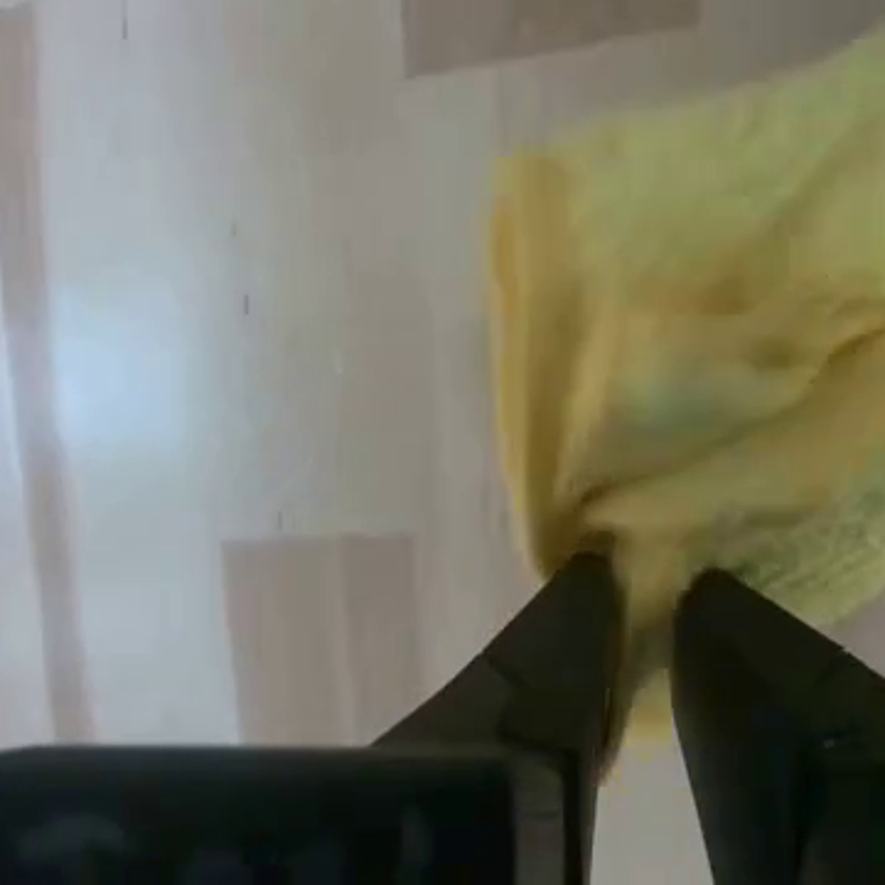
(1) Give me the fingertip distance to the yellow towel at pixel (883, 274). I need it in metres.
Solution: 0.053
